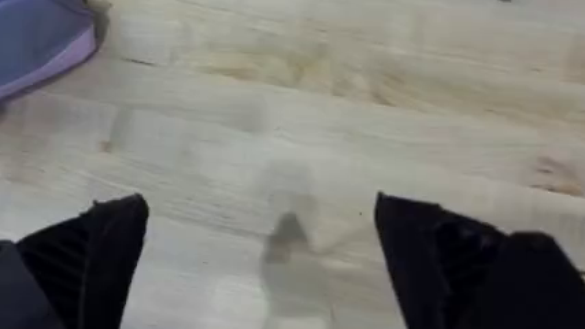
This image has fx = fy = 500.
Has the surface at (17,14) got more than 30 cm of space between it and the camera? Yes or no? yes
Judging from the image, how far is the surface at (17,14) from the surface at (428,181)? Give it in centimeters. Roughly 36.3 cm in a straight line.
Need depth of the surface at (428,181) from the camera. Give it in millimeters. 421 mm.
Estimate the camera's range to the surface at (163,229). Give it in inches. It's 17.2 in away.
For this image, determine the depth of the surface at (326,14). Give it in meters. That's 0.452 m.
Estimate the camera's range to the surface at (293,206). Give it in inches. Somewhere near 16.9 in.
